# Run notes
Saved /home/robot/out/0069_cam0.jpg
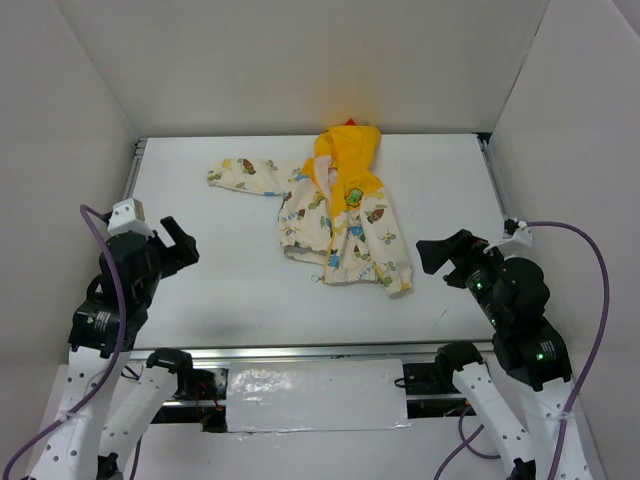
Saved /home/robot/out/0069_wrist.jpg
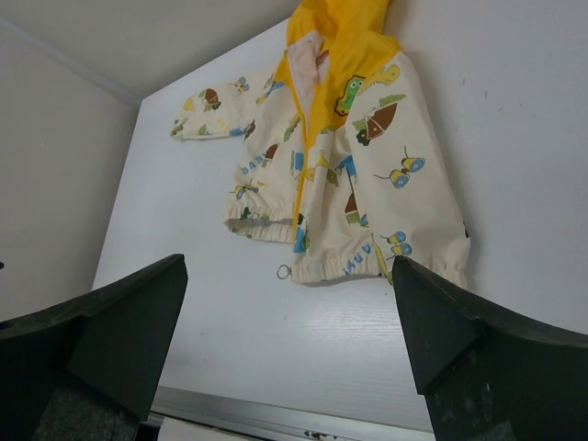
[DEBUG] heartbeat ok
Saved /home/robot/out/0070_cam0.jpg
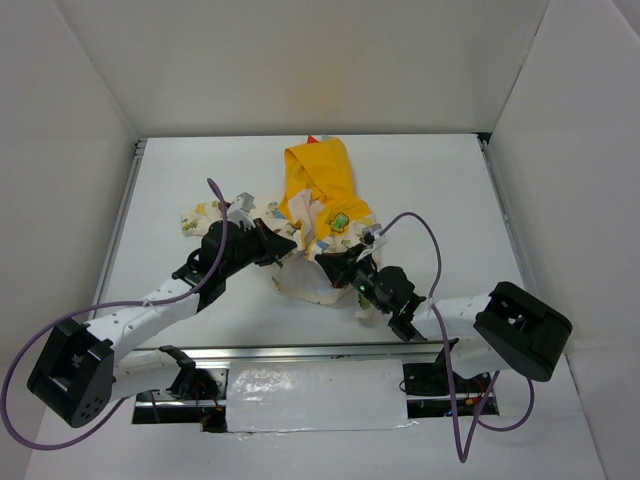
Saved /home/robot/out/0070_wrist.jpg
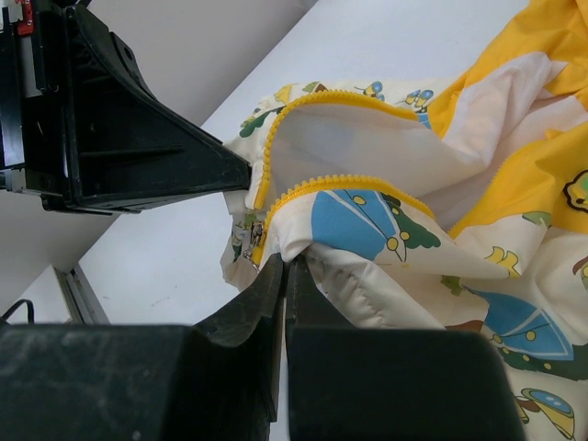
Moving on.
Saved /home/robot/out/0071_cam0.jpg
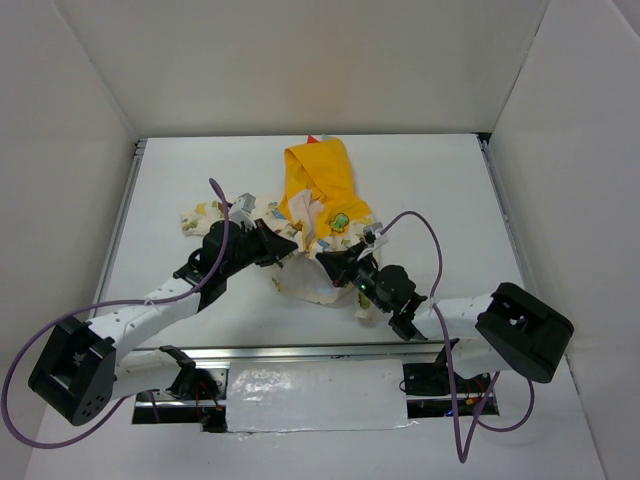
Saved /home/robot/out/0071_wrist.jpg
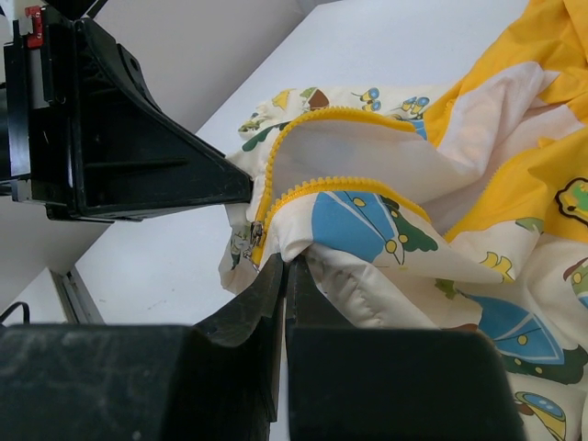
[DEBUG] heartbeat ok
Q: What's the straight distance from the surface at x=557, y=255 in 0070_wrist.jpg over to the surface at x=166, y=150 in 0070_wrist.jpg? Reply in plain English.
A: Just about 22.3 cm.
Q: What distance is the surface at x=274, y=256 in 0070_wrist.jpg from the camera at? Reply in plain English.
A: Approximately 14.0 cm.
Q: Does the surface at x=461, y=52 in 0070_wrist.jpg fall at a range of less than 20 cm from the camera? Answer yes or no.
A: no
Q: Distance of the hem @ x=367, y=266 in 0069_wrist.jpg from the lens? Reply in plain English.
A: 42.5 cm, roughly.
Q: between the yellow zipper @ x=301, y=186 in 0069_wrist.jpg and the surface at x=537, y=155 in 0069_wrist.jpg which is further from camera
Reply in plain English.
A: That would be the yellow zipper @ x=301, y=186 in 0069_wrist.jpg.
